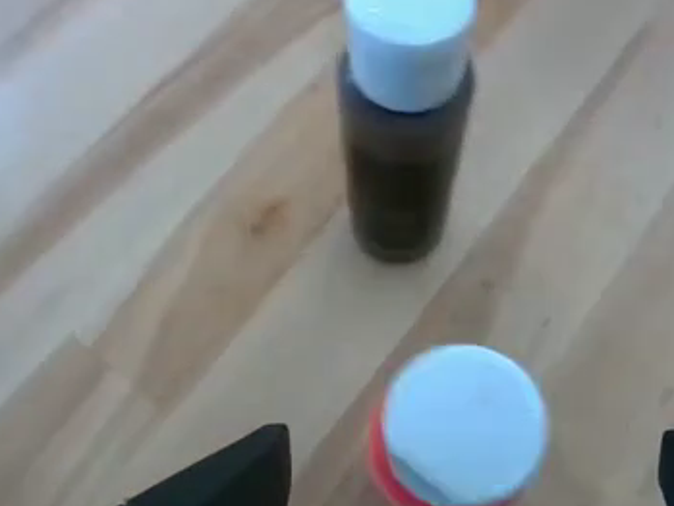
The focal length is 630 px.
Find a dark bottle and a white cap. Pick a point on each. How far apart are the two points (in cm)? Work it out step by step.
Dark bottle: at (404, 64), depth ≈ 12.7 cm
White cap: at (408, 26), depth ≈ 12.4 cm
Gap across the image ≈ 0.6 cm
Depth gap = 12.7 - 12.4 = 0.3 cm
Total distance = √(gap across the image² + depth gap²) = √(0.6² + 0.3²) = 0.7 cm
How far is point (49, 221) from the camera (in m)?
0.213
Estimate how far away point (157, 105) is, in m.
0.227
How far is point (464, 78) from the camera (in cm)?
14.3
